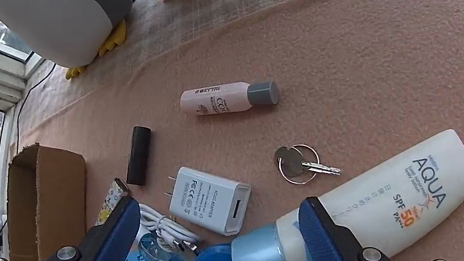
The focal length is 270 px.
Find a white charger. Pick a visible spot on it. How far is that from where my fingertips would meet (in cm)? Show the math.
Where the fingertips would meet: at (220, 203), depth ≈ 12.9 cm
White charger: at (208, 201), depth ≈ 16.2 cm
Ahead = object depth − fingertip depth = 16.2 − 12.9 = 3.3 cm
Right of the fingertips ≈ -0.7 cm
Down from the fingertips ≈ 0.8 cm
Distance = √(ahead² + right² + down²) = √(3.3² + (-0.7)² + 0.8²) = 3.5 cm
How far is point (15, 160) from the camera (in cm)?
31.6
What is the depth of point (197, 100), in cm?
19.0
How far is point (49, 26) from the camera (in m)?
0.266
